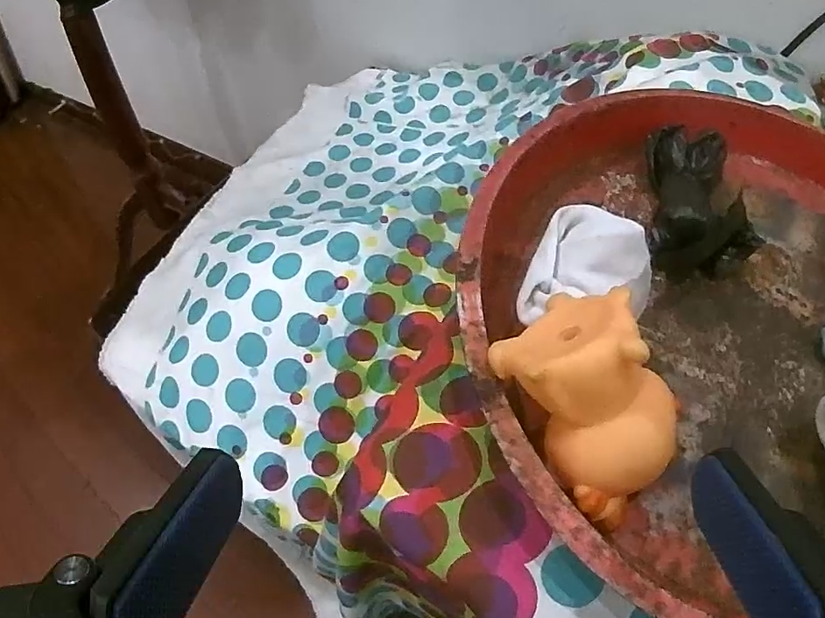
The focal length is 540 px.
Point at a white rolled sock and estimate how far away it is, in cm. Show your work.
Location: (593, 256)
Endpoints: (528, 266), (650, 259)
Span in pixels = sqrt((650 - 528)^2 + (266 - 259)^2) = 122 px
Real span: about 5.1 cm
Depth = focal length * real span / span in pixels = 540 * 5.1 / 122 = 22.6 cm
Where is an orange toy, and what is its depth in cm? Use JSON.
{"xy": [602, 396], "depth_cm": 16.0}
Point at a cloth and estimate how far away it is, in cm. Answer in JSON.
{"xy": [313, 317], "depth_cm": 37.9}
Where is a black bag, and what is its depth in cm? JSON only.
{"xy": [689, 203], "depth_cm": 24.8}
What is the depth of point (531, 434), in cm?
18.8
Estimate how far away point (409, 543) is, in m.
0.190
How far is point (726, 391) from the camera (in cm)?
22.5
